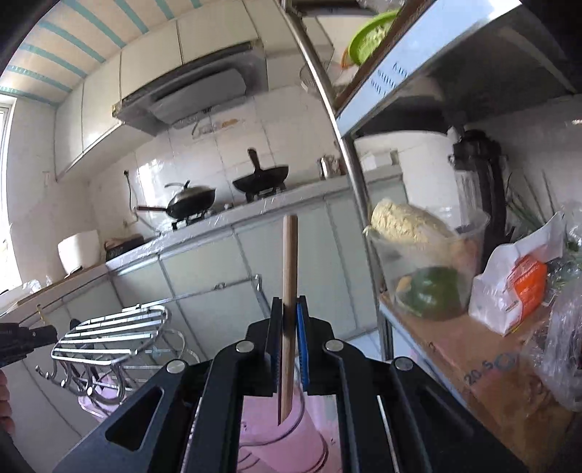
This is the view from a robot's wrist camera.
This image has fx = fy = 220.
How far does the camera sit from the spot at (288, 402)? (Unit: mm)
111 millimeters
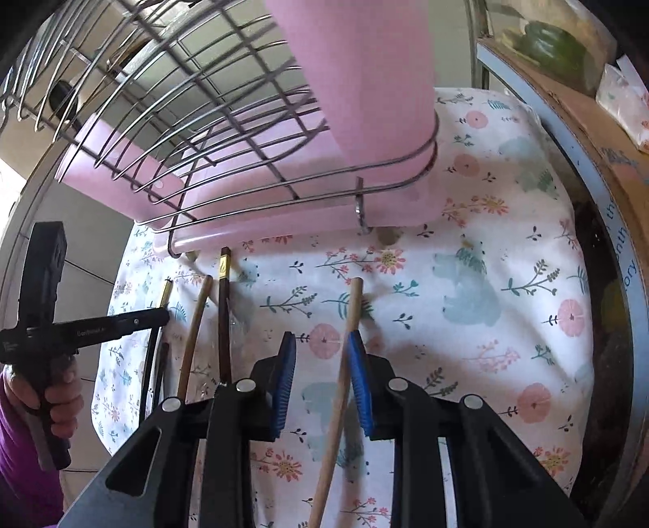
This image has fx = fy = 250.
How far does the camera sit from the spot at (112, 220)? (Unit: mm)
659 millimeters
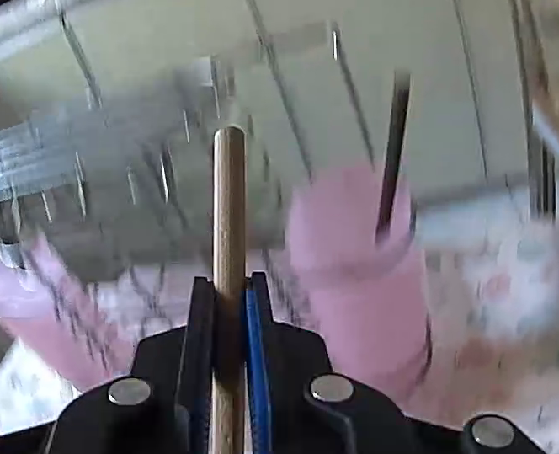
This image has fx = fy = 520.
How far does the camera sit from the spot at (553, 420)? (Unit: mm)
266 millimeters
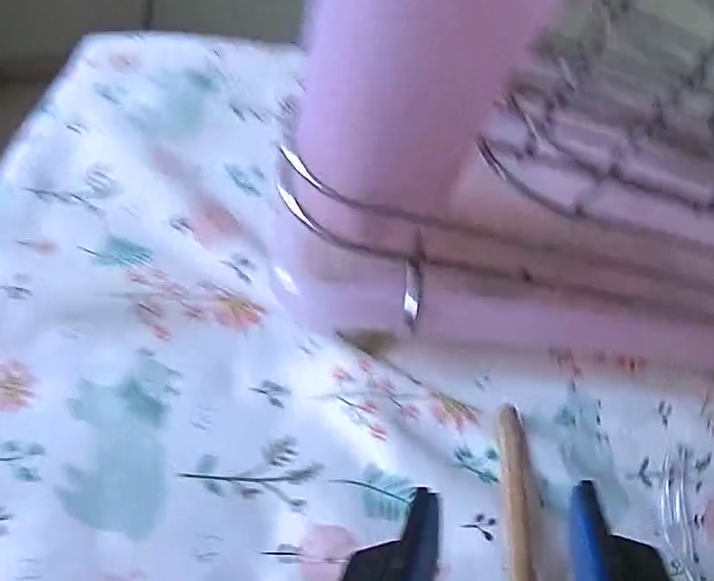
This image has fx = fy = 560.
How far does the camera sit from the spot at (60, 305)? (Unit: mm)
189 millimeters
